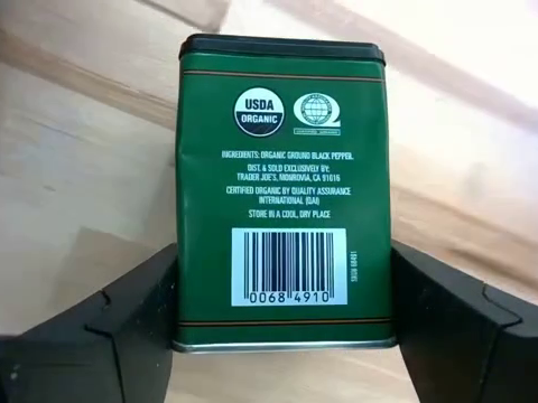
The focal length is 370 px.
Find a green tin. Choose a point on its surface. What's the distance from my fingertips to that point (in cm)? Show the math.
Where the fingertips would meet: at (289, 260), depth ≈ 10.9 cm
Green tin: at (284, 180), depth ≈ 9.4 cm
Forward = object depth - fingertip depth = 9.4 - 10.9 = -1.5 cm
Right of the fingertips ≈ -0.3 cm
Down from the fingertips ≈ -2.3 cm
Straight-line distance = sqrt(forward^2 + right^2 + down^2) = sqrt((-1.5)^2 + (-0.3)^2 + (-2.3)^2) = 2.8 cm
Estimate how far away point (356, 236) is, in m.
0.094
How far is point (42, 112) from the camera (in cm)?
12.8
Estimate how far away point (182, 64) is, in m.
0.097
